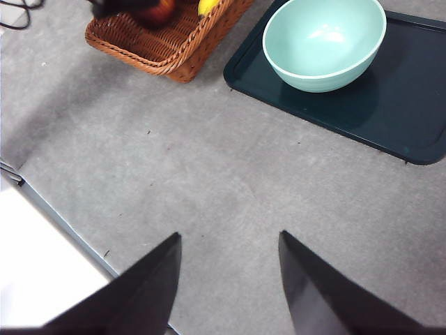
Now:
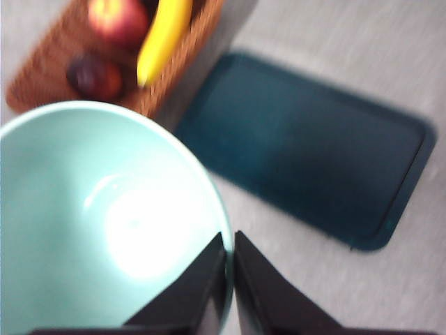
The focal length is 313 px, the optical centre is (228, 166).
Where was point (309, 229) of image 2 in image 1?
[359, 145]
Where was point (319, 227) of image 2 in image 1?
[371, 141]
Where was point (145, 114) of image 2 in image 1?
[203, 36]
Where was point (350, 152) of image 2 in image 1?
[407, 72]
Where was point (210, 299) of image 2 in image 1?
on the gripper
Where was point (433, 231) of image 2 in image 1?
out of view
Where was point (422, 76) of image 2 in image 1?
out of view
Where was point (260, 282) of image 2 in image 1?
on the gripper
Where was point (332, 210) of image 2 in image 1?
[385, 125]
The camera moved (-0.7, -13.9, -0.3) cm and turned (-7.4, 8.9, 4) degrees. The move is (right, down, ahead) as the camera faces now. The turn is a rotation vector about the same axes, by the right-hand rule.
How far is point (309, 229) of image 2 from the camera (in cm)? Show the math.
In image 1: (359, 145)
Lens distortion: small
Without the rotation = (359, 145) rotated by (7.4, -8.9, -4) degrees = (304, 99)
Disparity in y = 99 - 229 = -130 px
Pixels from centre = 99 - 166 = -67 px
Depth = (focal length * move down - pixels from centre * move ahead) / disparity = (313 * (-13.9) - (-67) * (-0.3)) / (-130) = (-4350.7 - 20.1) / (-130) = -4370.8 / (-130) = 33.6 cm
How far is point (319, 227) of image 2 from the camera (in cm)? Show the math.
In image 1: (371, 141)
Lens distortion: small
Without the rotation = (371, 141) rotated by (7.4, -8.9, -4) degrees = (315, 94)
Disparity in y = 94 - 227 = -133 px
Pixels from centre = 94 - 166 = -72 px
Depth = (focal length * move down - pixels from centre * move ahead) / disparity = (313 * (-13.9) - (-72) * (-0.3)) / (-133) = (-4350.7 - 21.6) / (-133) = -4372.3 / (-133) = 32.9 cm
